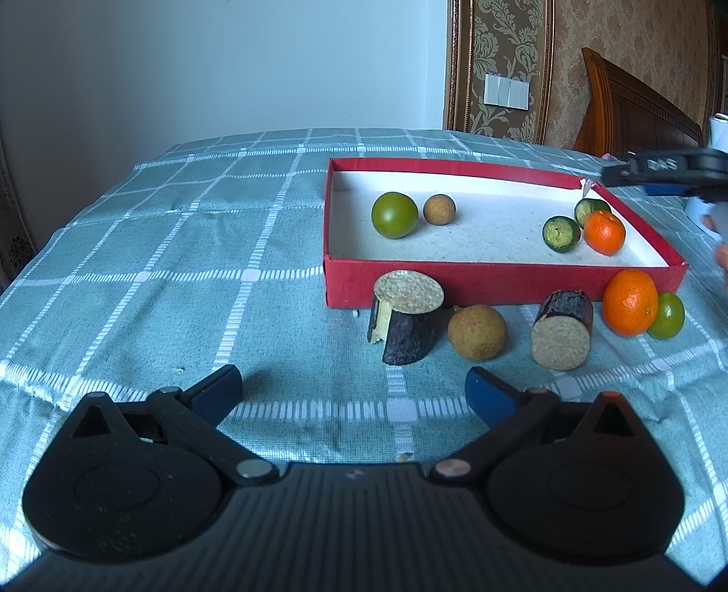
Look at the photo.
**How wide must the gripper open to fit around the round green fruit at 395,214? Reply in plain English.**
Probably around 3.4 cm.

**camera to the brown fruit at 476,329 distance pls
Reply in plain English.**
I'd estimate 15.3 cm.

**Report the depth value at the round green fruit at 395,214. Reply in plain English.**
23.5 cm from the camera.

**distance the checked teal cloth at 190,270 and the brown fruit at 476,329
Reply in plain English.**
Approximately 19.6 cm.

